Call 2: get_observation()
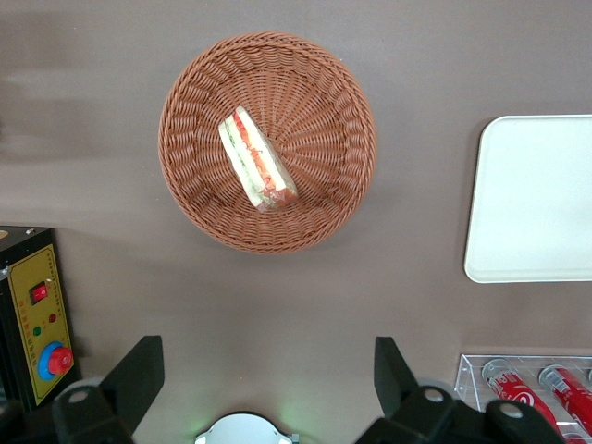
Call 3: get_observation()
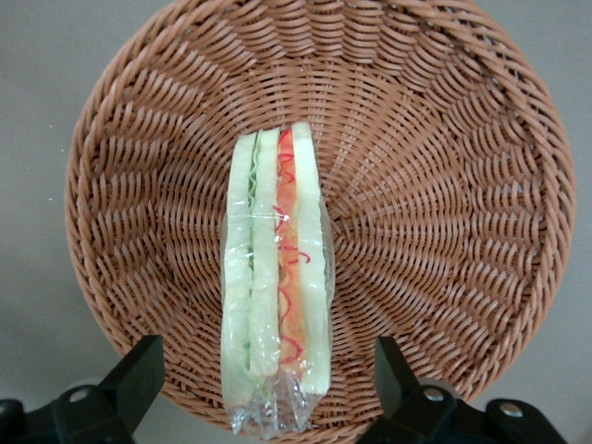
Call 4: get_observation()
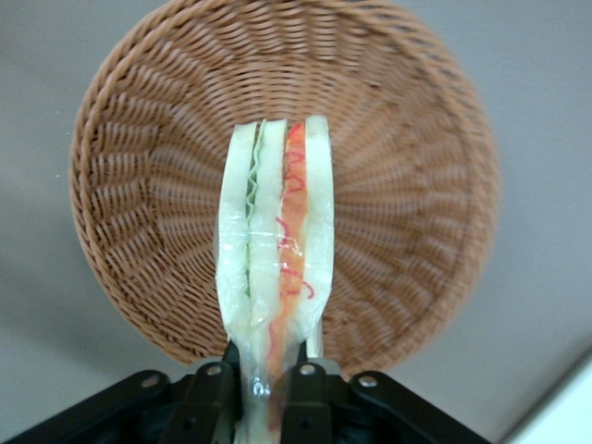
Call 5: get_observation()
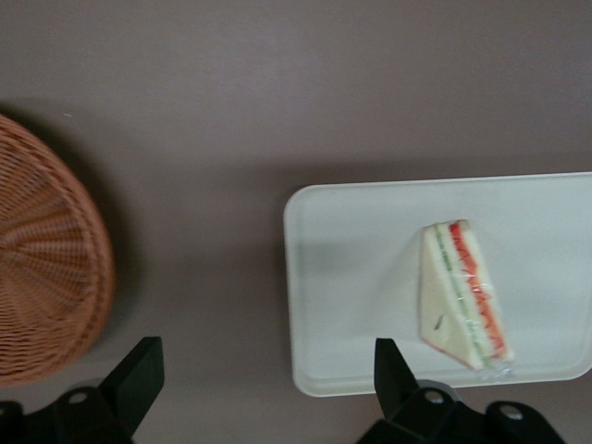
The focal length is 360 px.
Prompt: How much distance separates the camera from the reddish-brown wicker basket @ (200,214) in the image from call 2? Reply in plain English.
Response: The camera is 0.517 m from the reddish-brown wicker basket @ (200,214) in the image from call 2.

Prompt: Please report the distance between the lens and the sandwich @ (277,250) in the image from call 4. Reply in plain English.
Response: The depth is 0.139 m.

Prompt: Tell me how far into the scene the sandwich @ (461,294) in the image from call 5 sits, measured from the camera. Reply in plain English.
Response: About 0.345 m from the camera.

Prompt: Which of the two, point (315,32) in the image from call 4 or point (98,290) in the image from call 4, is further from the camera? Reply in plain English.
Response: point (98,290) in the image from call 4

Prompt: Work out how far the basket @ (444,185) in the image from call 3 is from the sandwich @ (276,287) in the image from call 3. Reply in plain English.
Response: Roughly 0.139 m.

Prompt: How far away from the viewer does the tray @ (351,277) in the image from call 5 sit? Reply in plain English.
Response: Around 0.405 m.

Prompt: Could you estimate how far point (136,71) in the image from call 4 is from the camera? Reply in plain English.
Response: Maybe 0.232 m.

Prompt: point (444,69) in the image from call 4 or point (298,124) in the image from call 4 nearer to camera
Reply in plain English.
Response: It looks like point (298,124) in the image from call 4 is nearer.

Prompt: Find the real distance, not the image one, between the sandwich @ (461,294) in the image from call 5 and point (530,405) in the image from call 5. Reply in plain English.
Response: About 0.259 m, straight-line.

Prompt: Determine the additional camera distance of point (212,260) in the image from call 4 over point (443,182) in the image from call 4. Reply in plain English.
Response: Point (212,260) in the image from call 4 is farther by 0.048 m.

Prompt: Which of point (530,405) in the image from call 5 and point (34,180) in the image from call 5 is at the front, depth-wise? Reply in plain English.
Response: Point (34,180) in the image from call 5 is in front.

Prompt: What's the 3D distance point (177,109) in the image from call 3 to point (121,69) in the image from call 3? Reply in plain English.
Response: Around 0.042 m, point to point.

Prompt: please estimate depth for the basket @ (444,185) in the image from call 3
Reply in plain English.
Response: Approximately 0.236 m.

